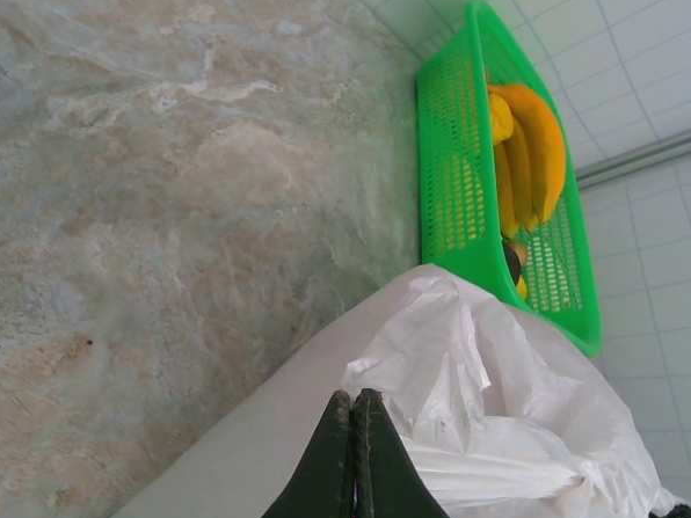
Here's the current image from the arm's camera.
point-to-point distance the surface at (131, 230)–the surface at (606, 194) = 84.7 centimetres
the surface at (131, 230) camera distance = 24.3 centimetres
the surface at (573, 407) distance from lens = 20.4 centimetres
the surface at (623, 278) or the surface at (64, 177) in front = the surface at (64, 177)
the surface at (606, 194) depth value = 83.3 centimetres
